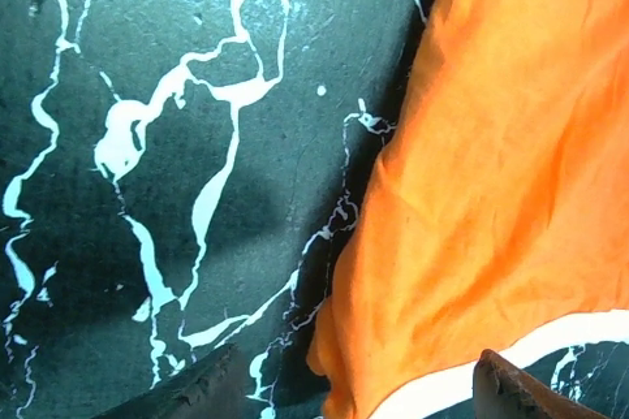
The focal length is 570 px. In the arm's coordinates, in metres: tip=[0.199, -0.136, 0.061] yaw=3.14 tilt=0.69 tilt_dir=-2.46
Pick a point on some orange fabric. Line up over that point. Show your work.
Orange fabric: at (584, 72)
Where the gripper would land: (278, 289)
Error right in the picture ≈ 0.109 m
Error up in the picture ≈ 0.065 m
Picture right, in the arm's axes = (cos(yaw), sin(yaw)) = (cos(3.14), sin(3.14)) = (-1.000, 0.002)
Picture up, in the arm's axes = (-sin(yaw), cos(yaw)) = (-0.002, -1.000)
Move = error right × picture right + error up × picture up = 0.109 × (-1.000, 0.002) + 0.065 × (-0.002, -1.000) = (-0.109, -0.065) m
New position = tip + move = (0.199, -0.136) + (-0.109, -0.065) = (0.090, -0.201) m
Length of the move = √((-0.109)² + (-0.065)²) = 0.127 m
Lined up to begin with (within 0.02 m)? 0.127 ≥ 0.02, so no
